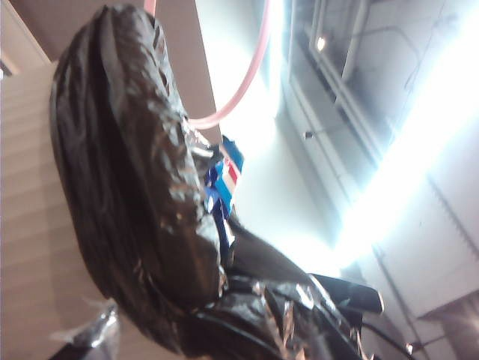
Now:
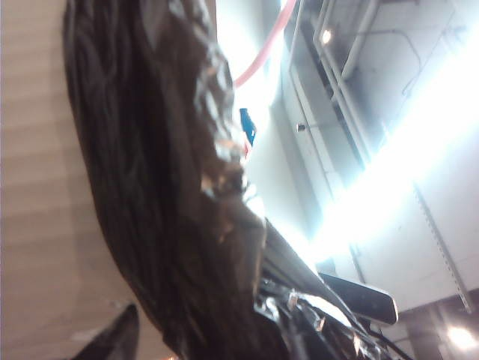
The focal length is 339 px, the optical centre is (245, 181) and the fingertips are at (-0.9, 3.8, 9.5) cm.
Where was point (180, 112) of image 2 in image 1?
[141, 170]
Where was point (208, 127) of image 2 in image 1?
[163, 178]
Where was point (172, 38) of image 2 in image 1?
[131, 114]
